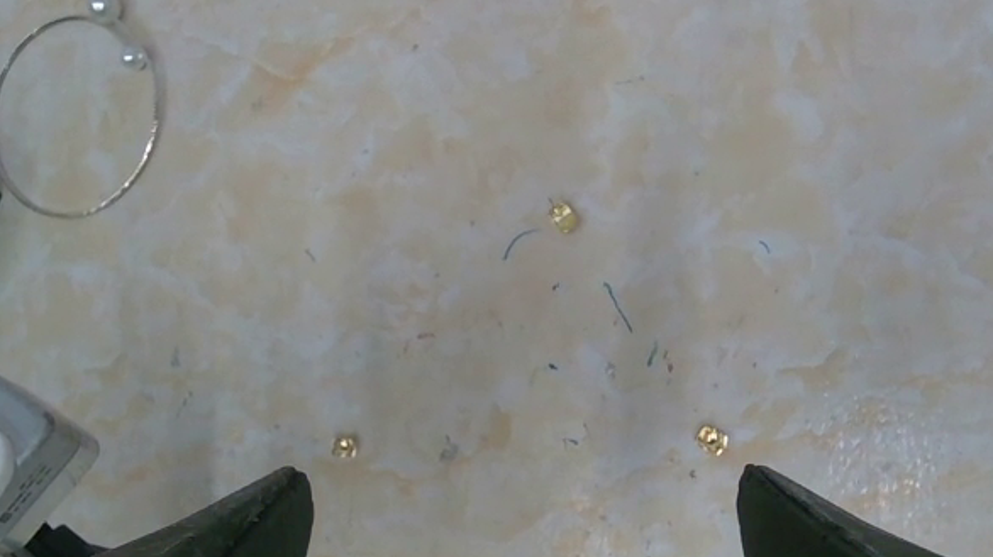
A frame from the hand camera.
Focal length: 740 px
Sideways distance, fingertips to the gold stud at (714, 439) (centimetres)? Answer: Probably 7.7 centimetres to the right.
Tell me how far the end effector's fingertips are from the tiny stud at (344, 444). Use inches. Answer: Approximately 8.6 inches.
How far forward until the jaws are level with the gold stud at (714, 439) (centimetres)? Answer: About 10.1 centimetres.
